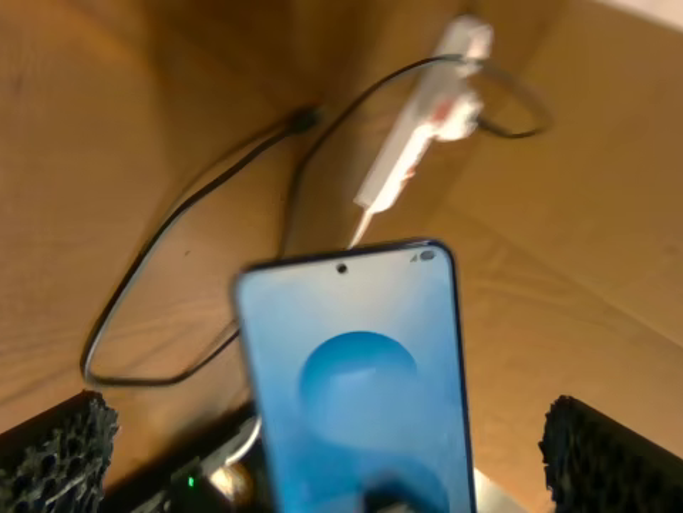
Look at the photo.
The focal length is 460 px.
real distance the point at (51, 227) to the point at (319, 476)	16.0 cm
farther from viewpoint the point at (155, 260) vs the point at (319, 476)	The point at (155, 260)
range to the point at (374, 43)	35.2 cm
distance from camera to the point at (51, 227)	20.6 cm
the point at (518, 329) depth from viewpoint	85.9 cm
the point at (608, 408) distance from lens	80.3 cm
